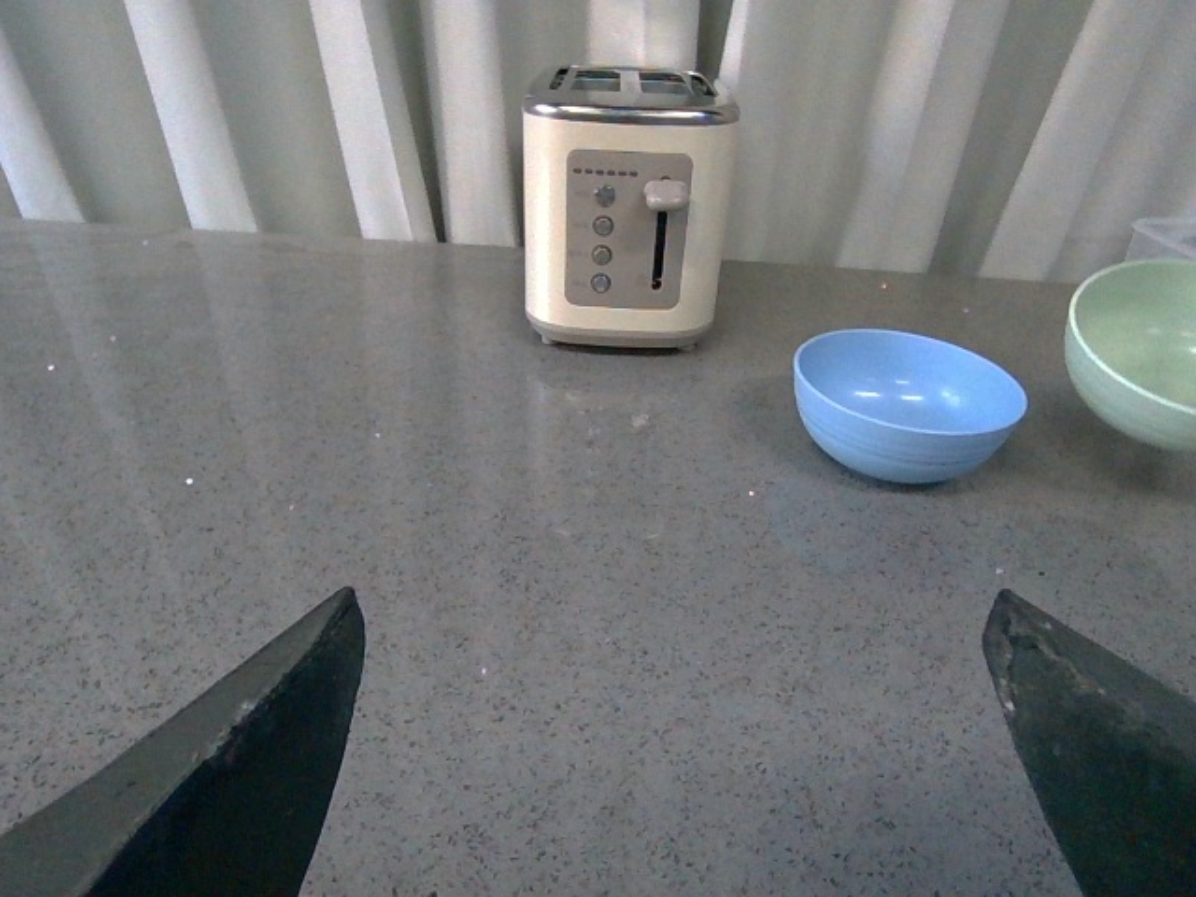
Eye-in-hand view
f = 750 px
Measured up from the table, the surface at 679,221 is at 11.0 centimeters.
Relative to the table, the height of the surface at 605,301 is 4.9 centimeters.
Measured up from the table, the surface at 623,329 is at 2.7 centimeters.
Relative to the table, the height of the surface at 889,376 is 2.7 centimeters.
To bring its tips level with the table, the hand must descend 17.8 centimeters.
